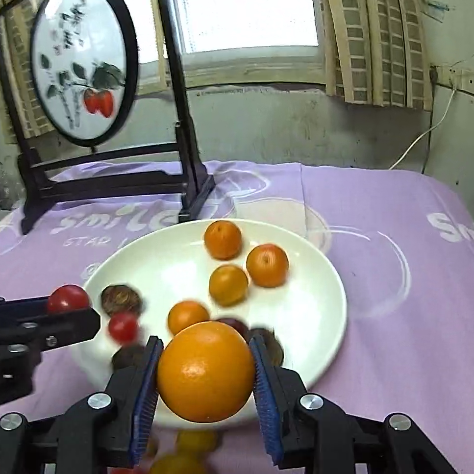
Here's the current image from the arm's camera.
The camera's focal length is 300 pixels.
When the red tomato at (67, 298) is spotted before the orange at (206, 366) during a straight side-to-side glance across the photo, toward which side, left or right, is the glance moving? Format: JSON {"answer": "right"}
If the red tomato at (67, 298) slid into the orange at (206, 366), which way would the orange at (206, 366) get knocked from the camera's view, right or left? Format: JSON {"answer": "right"}
